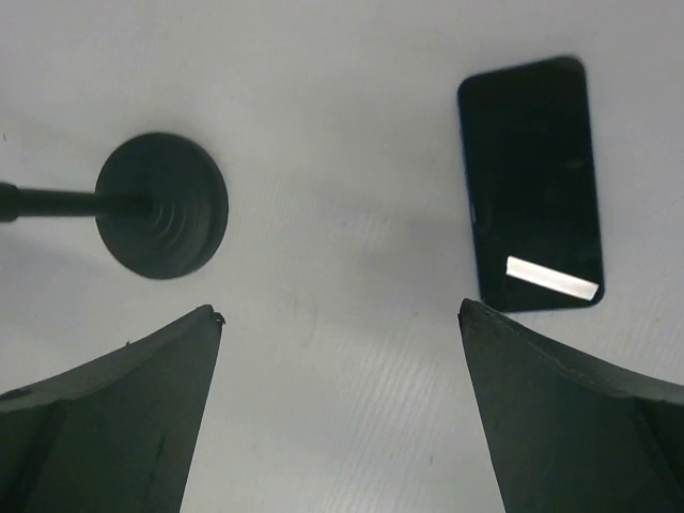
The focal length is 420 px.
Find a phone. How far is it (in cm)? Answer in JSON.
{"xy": [531, 182], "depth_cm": 24.5}
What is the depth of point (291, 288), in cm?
29.9
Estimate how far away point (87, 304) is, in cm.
35.3
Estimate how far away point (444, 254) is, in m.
0.268
